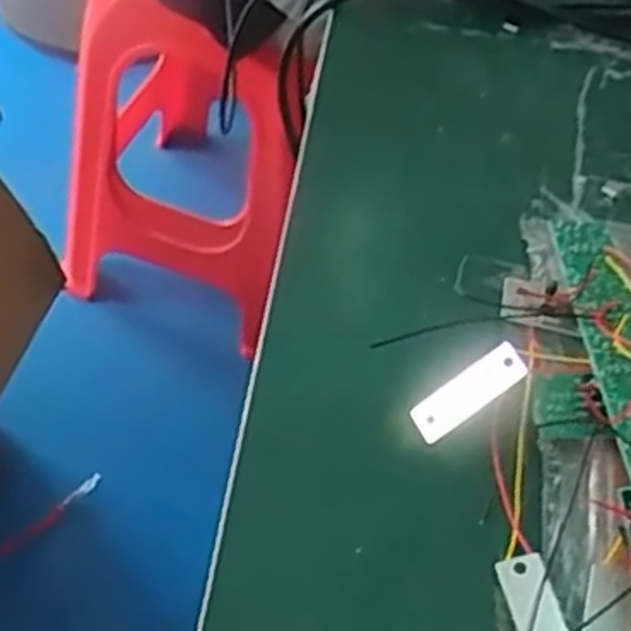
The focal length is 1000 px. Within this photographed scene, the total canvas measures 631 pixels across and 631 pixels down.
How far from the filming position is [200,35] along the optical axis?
107.3cm

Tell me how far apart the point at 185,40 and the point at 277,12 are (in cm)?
14.1

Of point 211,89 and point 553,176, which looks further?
point 211,89

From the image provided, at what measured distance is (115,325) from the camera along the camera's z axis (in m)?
1.387

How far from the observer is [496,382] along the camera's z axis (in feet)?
1.226

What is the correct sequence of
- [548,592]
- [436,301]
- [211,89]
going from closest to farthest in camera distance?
[548,592] → [436,301] → [211,89]

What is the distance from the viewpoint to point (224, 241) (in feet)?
4.113

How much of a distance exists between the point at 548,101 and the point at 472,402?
0.666 feet

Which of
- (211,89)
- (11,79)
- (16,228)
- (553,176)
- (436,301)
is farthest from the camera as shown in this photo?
(11,79)

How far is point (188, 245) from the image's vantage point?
4.208ft

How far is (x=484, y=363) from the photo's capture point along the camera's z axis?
0.376 meters

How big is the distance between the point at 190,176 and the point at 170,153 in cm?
5.2

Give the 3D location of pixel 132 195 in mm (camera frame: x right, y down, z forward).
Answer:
(-229, -148, 1286)

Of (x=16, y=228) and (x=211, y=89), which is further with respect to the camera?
(x=211, y=89)

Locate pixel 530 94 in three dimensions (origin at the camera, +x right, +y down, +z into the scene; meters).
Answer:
(0.107, -0.109, 0.514)

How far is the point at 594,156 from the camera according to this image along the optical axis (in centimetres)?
49.5

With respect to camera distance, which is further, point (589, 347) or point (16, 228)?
point (16, 228)

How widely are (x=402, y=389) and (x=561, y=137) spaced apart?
0.180 meters

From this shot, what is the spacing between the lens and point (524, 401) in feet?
1.206

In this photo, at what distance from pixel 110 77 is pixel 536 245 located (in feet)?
2.874

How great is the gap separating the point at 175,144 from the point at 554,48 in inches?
46.90

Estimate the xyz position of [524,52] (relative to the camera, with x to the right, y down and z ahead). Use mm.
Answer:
(110, -137, 546)

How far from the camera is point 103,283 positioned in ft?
4.509
